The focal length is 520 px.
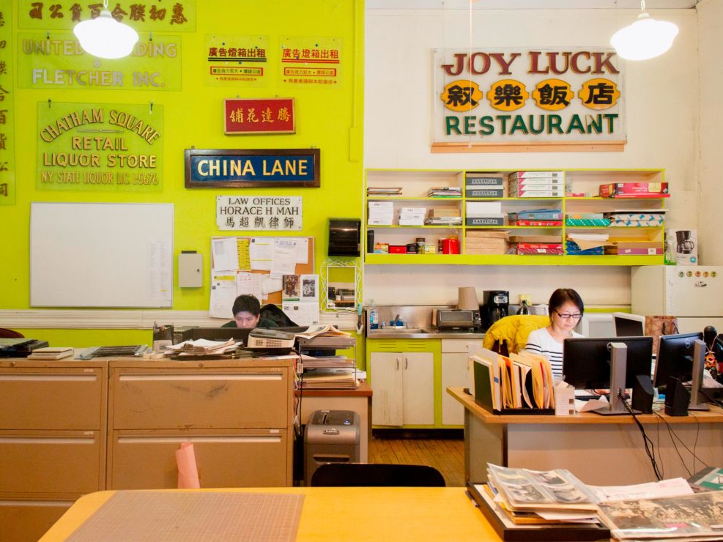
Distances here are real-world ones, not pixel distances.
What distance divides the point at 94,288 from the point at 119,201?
0.80 metres

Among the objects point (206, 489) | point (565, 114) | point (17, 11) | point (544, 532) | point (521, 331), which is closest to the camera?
point (544, 532)

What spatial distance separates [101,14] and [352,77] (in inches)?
80.1

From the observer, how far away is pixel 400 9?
553 cm

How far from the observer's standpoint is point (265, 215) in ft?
15.0

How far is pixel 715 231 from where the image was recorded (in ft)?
17.6

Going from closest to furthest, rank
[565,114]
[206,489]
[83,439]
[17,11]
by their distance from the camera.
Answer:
[206,489] → [83,439] → [17,11] → [565,114]

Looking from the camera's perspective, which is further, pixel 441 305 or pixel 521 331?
pixel 441 305

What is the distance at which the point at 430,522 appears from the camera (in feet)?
4.61

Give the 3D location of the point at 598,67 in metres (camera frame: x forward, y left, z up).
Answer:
(5.57, -2.52, 2.16)

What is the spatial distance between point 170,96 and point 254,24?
98 cm

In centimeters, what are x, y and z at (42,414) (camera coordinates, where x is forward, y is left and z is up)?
(227, 140, -63)

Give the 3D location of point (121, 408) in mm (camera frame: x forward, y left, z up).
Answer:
(2284, 1058, -606)

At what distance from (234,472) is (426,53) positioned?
15.6 ft

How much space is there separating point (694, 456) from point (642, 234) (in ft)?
11.0

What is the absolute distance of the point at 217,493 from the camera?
5.14 ft

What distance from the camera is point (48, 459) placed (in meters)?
2.26

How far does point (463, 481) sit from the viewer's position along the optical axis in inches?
152

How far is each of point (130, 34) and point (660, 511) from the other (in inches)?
152

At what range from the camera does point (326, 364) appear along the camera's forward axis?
9.99 feet

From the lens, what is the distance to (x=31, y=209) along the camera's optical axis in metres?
4.50

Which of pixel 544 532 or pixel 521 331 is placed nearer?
pixel 544 532

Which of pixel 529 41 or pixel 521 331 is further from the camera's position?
pixel 529 41
